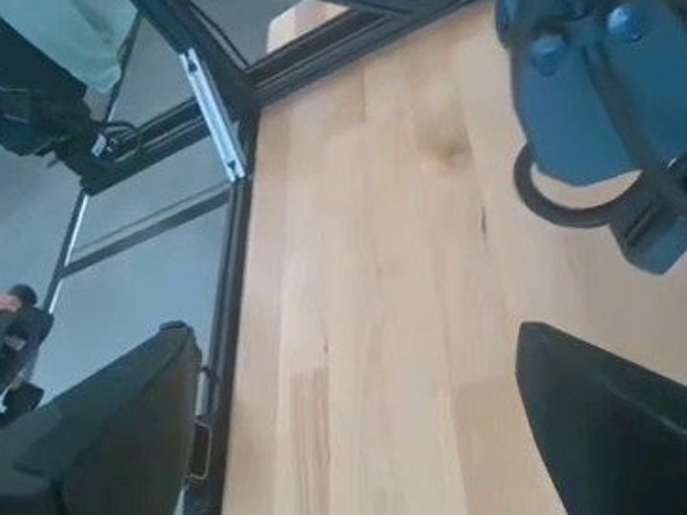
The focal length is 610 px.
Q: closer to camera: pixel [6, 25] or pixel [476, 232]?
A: pixel [476, 232]
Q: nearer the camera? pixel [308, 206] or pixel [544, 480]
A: pixel [544, 480]
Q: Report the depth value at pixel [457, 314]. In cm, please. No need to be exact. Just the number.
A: 44
